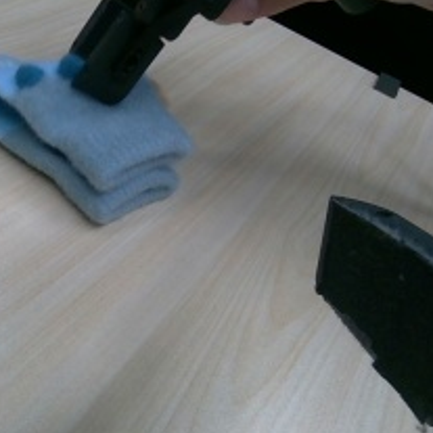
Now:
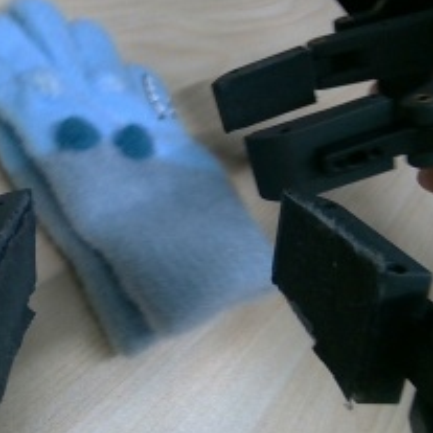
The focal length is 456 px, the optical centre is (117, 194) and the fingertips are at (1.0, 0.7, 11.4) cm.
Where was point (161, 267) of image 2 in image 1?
[93, 149]
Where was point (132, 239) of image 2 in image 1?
[74, 134]
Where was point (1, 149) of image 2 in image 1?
out of view
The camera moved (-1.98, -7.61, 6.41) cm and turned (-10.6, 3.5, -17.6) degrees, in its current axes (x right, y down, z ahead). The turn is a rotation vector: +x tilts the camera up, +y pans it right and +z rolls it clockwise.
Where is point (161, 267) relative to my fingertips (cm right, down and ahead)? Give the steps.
Match in image 1: (93, 149)
Lens distortion: small
Without the rotation = (93, 149) rotated by (10.6, -3.5, 17.6) degrees = (93, 52)
Parallax in y = 52 - 267 = -215 px
Pixels from centre = 52 - 194 = -142 px
Depth = (focal length * move down - pixels from centre * move ahead) / parallax = (456 * (-7.61) - (-142) * 6.41) / (-215) = (-3470.16 - (-910.22)) / (-215) = -2559.94 / (-215) = 11.9 cm
Right of the camera = (x - centre x) * depth / focal length = (161 - 117) * 11.9 / 456 = 1.1 cm
Down from the camera = (y - centre y) * depth / focal length = (267 - 194) * 11.9 / 456 = 1.9 cm
From the fingertips = (right, down, depth) - fingertips = (1.1, 1.9, 11.9) - (1.0, 0.7, 11.4) = (0.1, 1.2, 0.5) cm
Would closing now pinch that exact spot? maybe
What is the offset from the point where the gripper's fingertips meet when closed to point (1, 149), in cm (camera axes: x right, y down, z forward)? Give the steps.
Match in image 1: out of view, so can't triangulate
Depth by eye ~ 14.2 cm
Right of the camera = (x - centre x) * depth / focal length = (1 - 117) * 14.2 / 456 = -3.6 cm
Down from the camera = (y - centre y) * depth / focal length = (149 - 194) * 14.2 / 456 = -1.4 cm
From the fingertips = (right, down, depth) - fingertips = (-3.6, -1.4, 14.2) - (1.0, 0.7, 11.4) = (-4.6, -2.1, 2.8) cm
Would closing now pinch that exact spot? no
